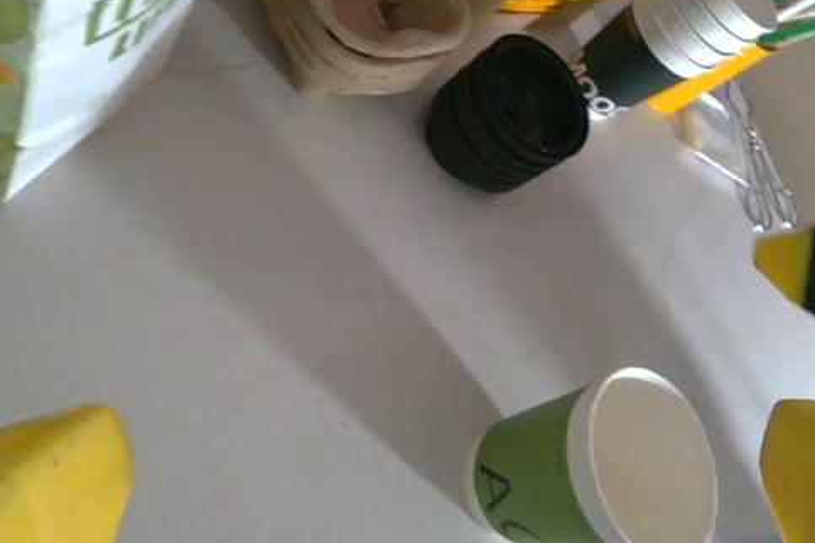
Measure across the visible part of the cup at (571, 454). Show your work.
Real size ≈ 12.2 cm
Opposite edges: (478, 438), (716, 479)
Size in the image = √((716 − 478)² + (479 − 438)²) = 242 px
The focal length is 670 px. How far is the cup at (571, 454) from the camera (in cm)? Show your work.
Distance from the camera = focal length × real size ÷ size in the image = 670 × 12.2 ÷ 242 = 33.8 cm
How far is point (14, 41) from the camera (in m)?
0.206
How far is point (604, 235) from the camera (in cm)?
53.3
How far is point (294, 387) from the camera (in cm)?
33.4
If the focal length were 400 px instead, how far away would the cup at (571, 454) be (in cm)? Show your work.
Distance from the camera = focal length × real size ÷ size in the image = 400 × 12.2 ÷ 242 = 20.2 cm
